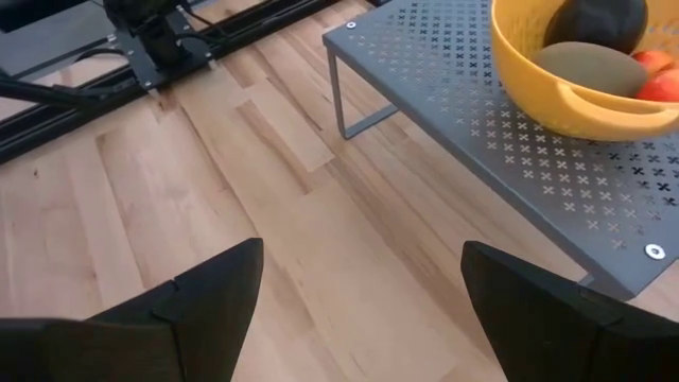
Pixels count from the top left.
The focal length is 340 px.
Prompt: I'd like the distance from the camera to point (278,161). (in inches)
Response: Approx. 18.1 in

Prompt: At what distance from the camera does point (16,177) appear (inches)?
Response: Approx. 19.7 in

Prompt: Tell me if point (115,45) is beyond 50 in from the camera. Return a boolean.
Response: False

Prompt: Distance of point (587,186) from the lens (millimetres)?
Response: Approx. 222 mm

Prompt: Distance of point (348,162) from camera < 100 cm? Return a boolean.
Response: True

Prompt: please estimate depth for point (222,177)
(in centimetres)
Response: Approx. 45.6 cm

